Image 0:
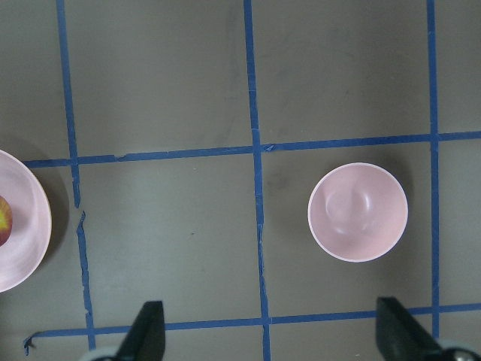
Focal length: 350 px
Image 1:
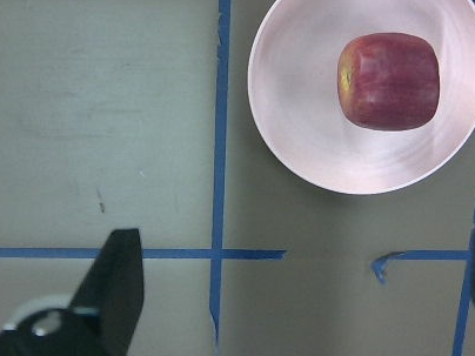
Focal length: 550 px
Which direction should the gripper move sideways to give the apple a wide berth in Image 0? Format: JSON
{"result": "right"}
